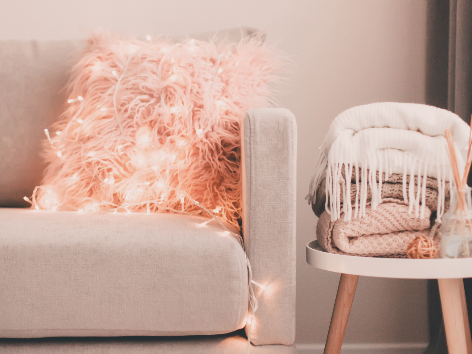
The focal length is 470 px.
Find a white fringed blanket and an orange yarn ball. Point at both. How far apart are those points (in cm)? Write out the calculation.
White fringed blanket: at (386, 156), depth ≈ 87.9 cm
Orange yarn ball: at (422, 248), depth ≈ 83.2 cm
Difference in the image plane ≈ 17.2 cm
Depth difference = 87.9 − 83.2 = 4.7 cm
Distance = √(difference in the image plane² + depth difference²) = √(17.2² + 4.7²) = 17.8 cm
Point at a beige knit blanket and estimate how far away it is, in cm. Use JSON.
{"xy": [387, 191], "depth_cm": 89.3}
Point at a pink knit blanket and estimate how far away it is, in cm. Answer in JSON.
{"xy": [373, 231], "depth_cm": 89.1}
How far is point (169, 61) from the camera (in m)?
1.163
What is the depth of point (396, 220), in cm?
88.2
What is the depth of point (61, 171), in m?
1.163
